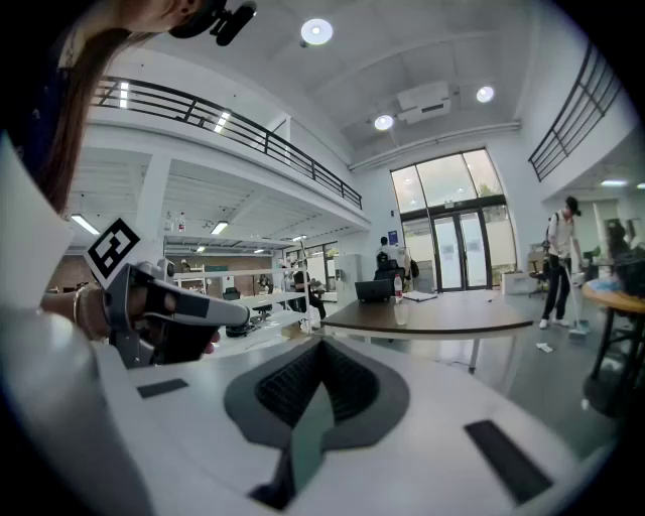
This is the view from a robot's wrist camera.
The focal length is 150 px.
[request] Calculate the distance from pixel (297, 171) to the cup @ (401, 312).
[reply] 2.66m
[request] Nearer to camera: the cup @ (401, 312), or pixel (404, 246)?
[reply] The cup @ (401, 312)
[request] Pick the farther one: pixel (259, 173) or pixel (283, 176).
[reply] Pixel (283, 176)
